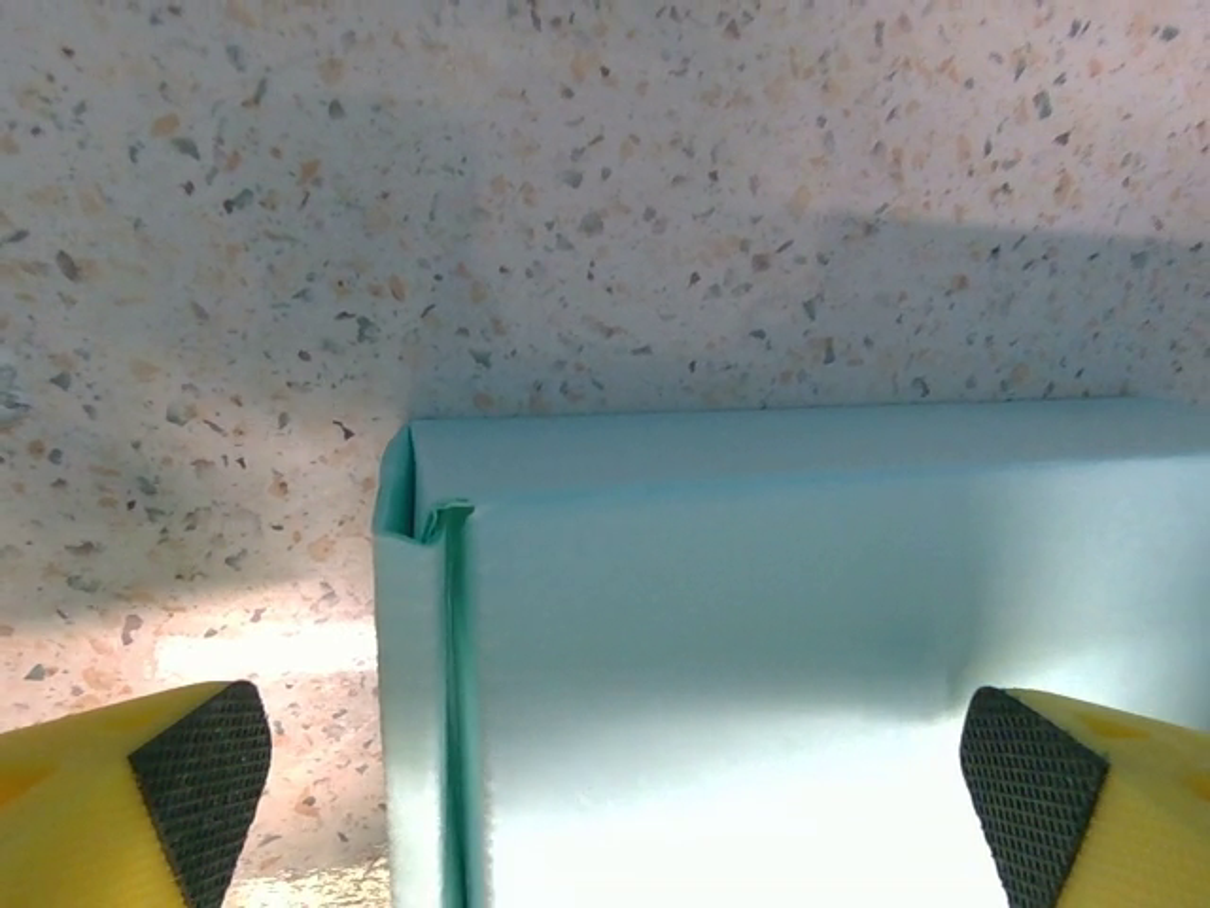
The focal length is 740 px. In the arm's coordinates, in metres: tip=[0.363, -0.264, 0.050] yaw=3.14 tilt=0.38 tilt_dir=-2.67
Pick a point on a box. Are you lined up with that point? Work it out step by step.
Box: pixel (687, 644)
Spot straight below the gripper: (614, 723)
Offset right in the picture ≈ 0.007 m
Offset up in the picture ≈ 0.014 m
Picture right, in the arm's axes = (cos(yaw), sin(yaw)) = (cos(3.14), sin(3.14)) = (-1.000, 0.002)
Picture up, in the arm's axes = (-sin(yaw), cos(yaw)) = (-0.002, -1.000)
Move = offset right · picture right + offset up · picture up = 0.007 · (-1.000, 0.002) + 0.014 · (-0.002, -1.000) = (-0.007, -0.014) m
Goal = tip + move = (0.363, -0.264) + (-0.007, -0.014) = (0.356, -0.278) m
Length of the move = √((-0.007)² + (-0.014)²) = 0.016 m
Lined up (within 0.02 m)? 0.016 < 0.02, so yes
